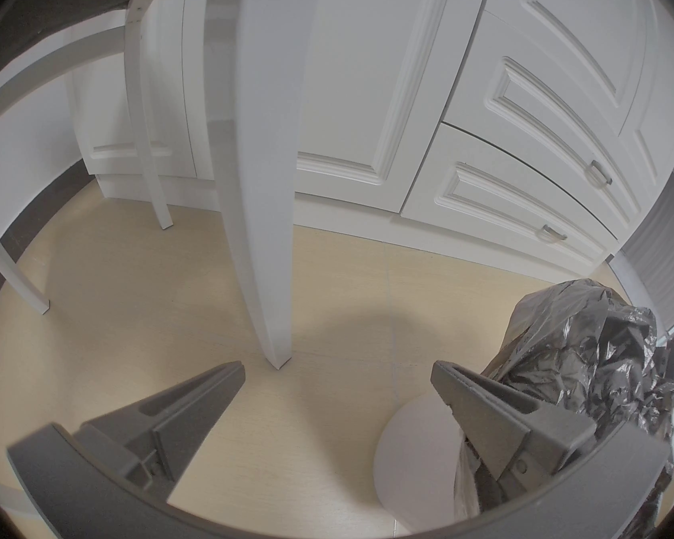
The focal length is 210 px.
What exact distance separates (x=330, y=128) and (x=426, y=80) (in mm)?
155

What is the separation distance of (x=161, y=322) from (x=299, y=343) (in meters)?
0.213

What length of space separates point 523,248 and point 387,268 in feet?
1.202

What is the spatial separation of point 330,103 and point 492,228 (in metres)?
0.396

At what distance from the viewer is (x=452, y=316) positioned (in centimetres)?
35.9

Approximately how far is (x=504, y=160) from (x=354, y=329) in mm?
383

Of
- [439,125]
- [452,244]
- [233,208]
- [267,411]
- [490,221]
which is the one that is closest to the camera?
[233,208]

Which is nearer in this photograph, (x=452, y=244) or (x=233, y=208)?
(x=233, y=208)

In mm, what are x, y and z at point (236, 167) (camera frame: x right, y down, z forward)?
(-33, -34, 60)

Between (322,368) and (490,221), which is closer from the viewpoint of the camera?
(322,368)

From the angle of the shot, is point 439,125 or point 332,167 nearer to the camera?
point 439,125

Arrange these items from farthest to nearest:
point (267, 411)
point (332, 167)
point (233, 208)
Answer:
point (332, 167)
point (267, 411)
point (233, 208)

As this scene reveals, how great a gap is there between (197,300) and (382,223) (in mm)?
364

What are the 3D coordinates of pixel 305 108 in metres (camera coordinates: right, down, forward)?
(-0.046, -0.232, 0.250)

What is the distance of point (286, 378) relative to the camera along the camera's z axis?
247 mm

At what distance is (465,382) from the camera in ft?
0.213

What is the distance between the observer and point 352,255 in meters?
0.411

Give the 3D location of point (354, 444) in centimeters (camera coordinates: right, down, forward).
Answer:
(2.1, 21.3, 20.7)

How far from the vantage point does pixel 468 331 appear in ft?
1.123

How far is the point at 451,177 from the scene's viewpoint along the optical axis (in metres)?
0.310

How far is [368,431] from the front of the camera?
0.721 ft

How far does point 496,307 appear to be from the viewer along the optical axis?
393mm

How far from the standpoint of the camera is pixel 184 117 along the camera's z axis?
24.8 centimetres
